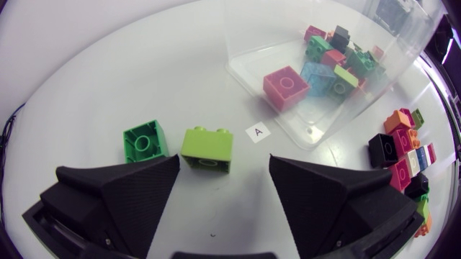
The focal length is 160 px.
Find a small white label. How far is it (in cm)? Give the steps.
Location: (258, 132)
Opposite edges: (250, 136), (266, 127)
Size in the image = sqrt((266 - 250)^2 + (136 - 127)^2) = 18 px
Actual size: about 1.7 cm
Depth = focal length * actual size / size in the image = 160 * 1.7 / 18 = 15.1 cm
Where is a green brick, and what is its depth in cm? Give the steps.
Location: (207, 144)
Opposite edges: (182, 145), (231, 151)
Size in the image = sqrt((231 - 182)^2 + (151 - 145)^2) = 49 px
Actual size: about 3.1 cm
Depth = focal length * actual size / size in the image = 160 * 3.1 / 49 = 10.1 cm
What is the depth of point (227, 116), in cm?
14.9
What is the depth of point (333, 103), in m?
0.15
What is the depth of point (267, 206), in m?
0.11
